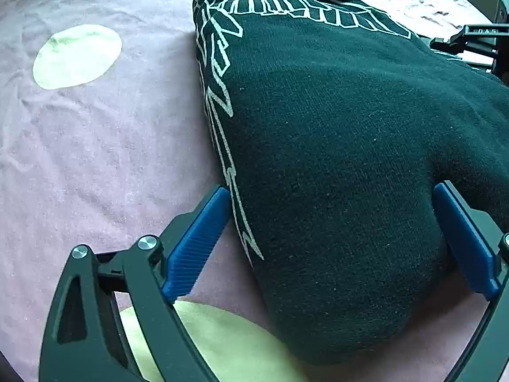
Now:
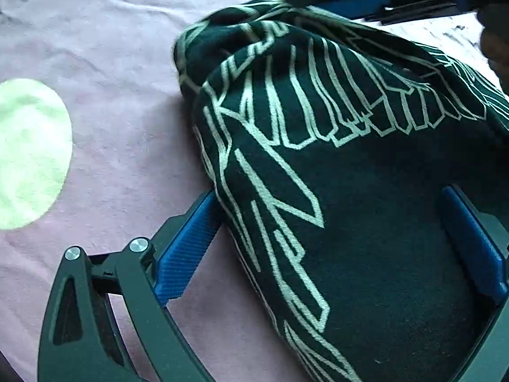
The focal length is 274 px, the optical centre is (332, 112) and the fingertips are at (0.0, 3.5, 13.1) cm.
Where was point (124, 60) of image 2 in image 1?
[159, 16]
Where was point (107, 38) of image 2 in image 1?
[148, 6]
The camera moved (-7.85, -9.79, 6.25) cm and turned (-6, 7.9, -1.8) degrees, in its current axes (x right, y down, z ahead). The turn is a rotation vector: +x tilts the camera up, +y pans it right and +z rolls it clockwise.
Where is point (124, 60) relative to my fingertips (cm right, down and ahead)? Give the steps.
Match in image 1: (159, 16)
Lens distortion: too large to triangulate
Depth ≈ 13.5 cm
Right of the camera ≈ -13.2 cm
Down from the camera ≈ -3.3 cm
From the fingertips = (right, down, depth) − fingertips = (-13.2, -3.3, 13.5) − (0.0, 3.5, 13.1) = (-13.2, -6.8, 0.4) cm
Would closing now pinch that exact spot? no
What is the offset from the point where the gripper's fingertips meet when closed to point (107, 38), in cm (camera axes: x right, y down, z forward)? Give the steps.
Match in image 1: (148, 6)
Lens distortion: too large to triangulate
Depth ≈ 13.4 cm
Right of the camera ≈ -15.3 cm
Down from the camera ≈ -5.0 cm
From the fingertips = (right, down, depth) − fingertips = (-15.3, -5.0, 13.4) − (0.0, 3.5, 13.1) = (-15.3, -8.5, 0.3) cm
Would closing now pinch that exact spot? no
